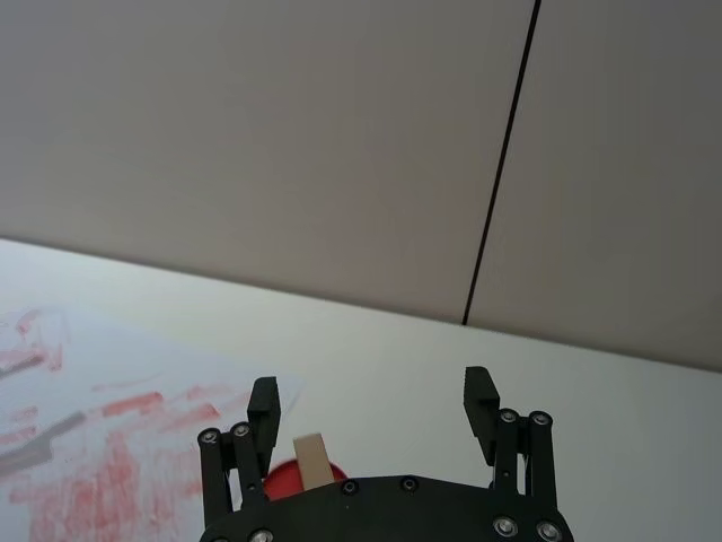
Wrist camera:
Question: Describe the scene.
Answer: A black two-fingered gripper is open above a white surface, with a plain greyish wall or panel behind it. To the left lies a white sheet with red and grey smears. Partly hidden behind the gripper is a round red object with a tan, flat-ended piece over it.

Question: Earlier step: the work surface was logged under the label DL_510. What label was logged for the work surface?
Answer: The work surface was logged as DL_510.

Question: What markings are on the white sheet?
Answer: It has streaky red smears and a few grey strokes.

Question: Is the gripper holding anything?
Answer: No, its jaws are open with nothing between the fingertips.

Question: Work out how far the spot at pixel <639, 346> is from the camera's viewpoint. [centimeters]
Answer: 40.5 cm

